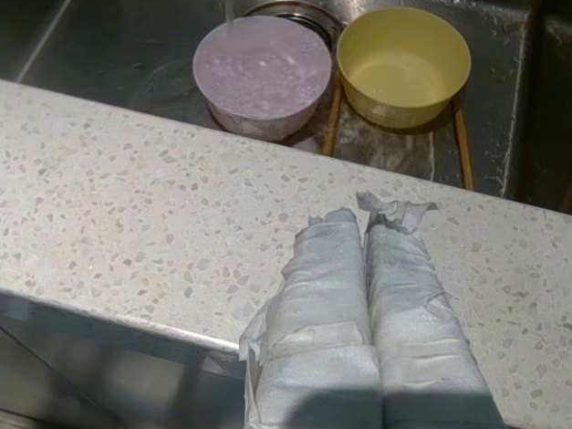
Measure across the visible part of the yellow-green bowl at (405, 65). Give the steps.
Actual size ≈ 11.9 cm
Edge pixels: (389, 7), (422, 126)
Apparent size = √((422 − 389)² + (126 − 7)²) = 123 px
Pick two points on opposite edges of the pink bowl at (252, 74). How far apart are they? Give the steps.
Actual size ≈ 12.2 cm
Edge pixels: (192, 59), (326, 92)
Apparent size = √((326 − 192)² + (92 − 59)²) = 138 px
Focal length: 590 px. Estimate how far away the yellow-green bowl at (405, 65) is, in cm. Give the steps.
Depth = focal length × actual size / apparent size = 590 × 11.9 / 123 = 57.1 cm
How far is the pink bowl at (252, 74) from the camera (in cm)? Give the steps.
Depth = focal length × actual size / apparent size = 590 × 12.2 / 138 = 52.2 cm
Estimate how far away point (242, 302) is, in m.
0.233
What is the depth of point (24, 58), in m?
0.569
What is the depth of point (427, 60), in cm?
55.7
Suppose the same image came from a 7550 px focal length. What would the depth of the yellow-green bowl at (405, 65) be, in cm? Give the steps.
Depth = focal length × actual size / apparent size = 7550 × 11.9 / 123 = 730.4 cm
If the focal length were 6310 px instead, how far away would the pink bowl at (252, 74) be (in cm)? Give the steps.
Depth = focal length × actual size / apparent size = 6310 × 12.2 / 138 = 557.8 cm
